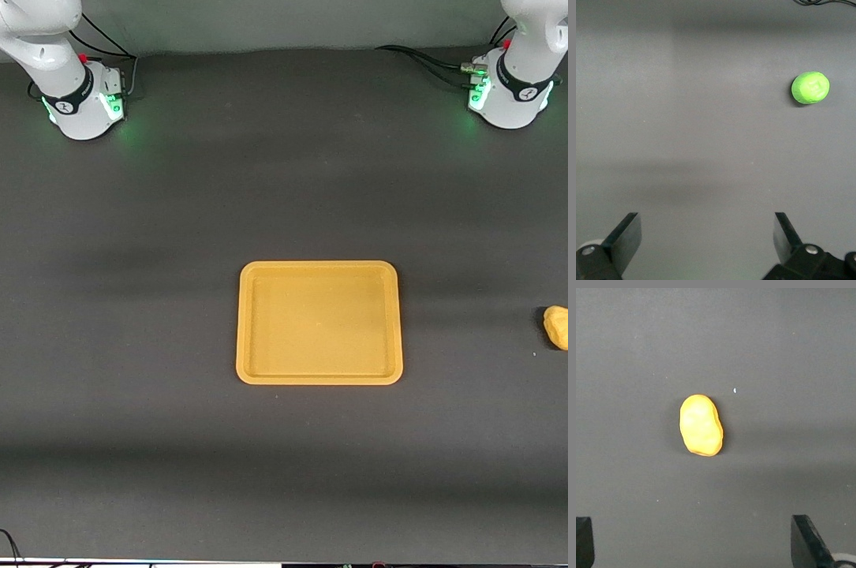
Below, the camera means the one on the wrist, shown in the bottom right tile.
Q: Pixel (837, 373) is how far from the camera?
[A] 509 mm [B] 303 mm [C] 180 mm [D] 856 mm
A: [A] 509 mm
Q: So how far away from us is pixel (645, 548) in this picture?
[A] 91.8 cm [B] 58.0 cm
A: [B] 58.0 cm
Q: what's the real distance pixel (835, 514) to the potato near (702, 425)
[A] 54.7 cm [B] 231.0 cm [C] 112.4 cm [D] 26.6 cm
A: [D] 26.6 cm
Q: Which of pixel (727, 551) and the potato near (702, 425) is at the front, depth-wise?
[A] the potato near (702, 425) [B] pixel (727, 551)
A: [A] the potato near (702, 425)
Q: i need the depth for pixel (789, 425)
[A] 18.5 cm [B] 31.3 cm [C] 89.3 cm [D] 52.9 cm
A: [D] 52.9 cm
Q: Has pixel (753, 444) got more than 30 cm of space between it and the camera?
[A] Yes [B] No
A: [A] Yes
